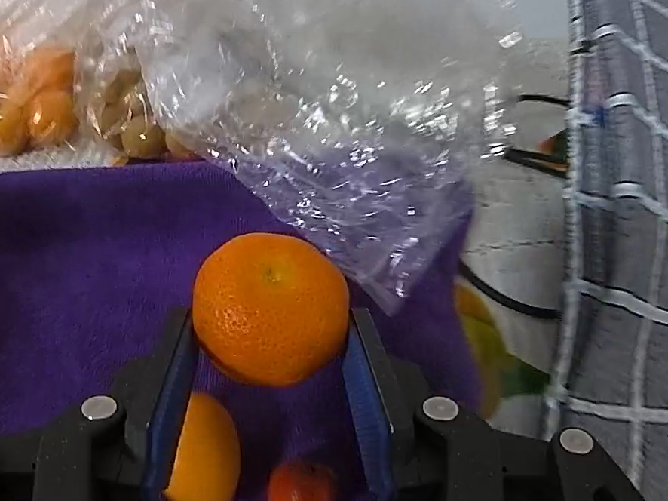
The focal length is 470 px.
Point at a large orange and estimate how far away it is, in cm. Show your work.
Pixel: (272, 308)
Edge pixels: (192, 303), (348, 315)
Apparent size = sqrt((348 - 192)^2 + (315 - 303)^2) = 156 px
Actual size: about 3.7 cm
Depth = focal length * actual size / apparent size = 470 * 3.7 / 156 = 11.1 cm
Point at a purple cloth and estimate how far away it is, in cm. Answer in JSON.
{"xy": [19, 263], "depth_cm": 18.9}
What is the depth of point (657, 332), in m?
0.128
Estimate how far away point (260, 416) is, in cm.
14.6
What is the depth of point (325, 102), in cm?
16.1
